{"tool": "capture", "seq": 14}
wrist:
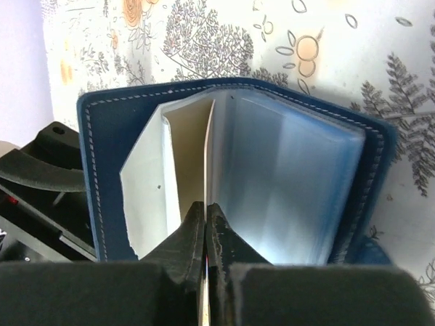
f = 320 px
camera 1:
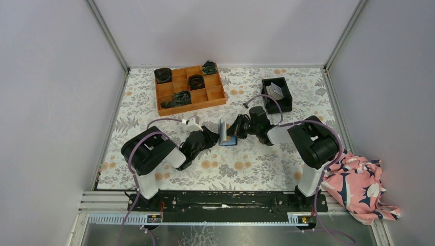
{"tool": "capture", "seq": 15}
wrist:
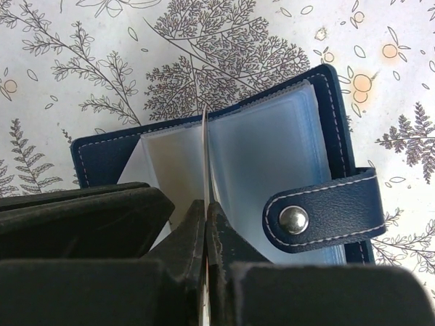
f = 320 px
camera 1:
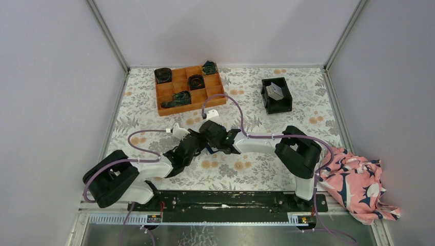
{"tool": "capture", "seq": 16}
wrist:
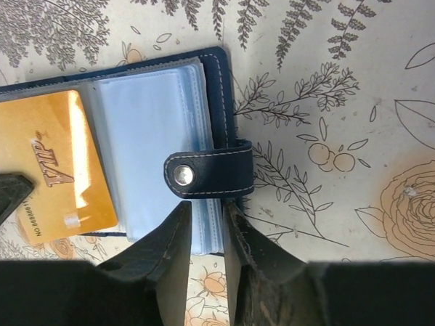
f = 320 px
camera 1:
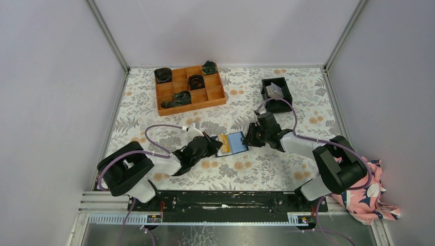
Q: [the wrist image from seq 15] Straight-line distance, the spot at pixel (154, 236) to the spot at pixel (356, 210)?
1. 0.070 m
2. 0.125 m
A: 1
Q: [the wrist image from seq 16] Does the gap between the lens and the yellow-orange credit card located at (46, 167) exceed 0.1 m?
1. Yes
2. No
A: 1
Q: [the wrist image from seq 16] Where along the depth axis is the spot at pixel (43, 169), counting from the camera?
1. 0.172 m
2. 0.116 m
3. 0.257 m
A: 1
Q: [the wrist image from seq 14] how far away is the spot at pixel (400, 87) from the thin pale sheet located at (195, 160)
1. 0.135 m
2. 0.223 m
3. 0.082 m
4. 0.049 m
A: 3
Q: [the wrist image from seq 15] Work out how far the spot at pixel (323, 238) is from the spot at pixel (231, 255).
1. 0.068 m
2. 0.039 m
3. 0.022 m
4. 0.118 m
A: 2
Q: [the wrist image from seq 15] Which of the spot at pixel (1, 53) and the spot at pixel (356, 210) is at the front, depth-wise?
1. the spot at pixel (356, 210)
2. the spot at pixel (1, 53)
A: 1
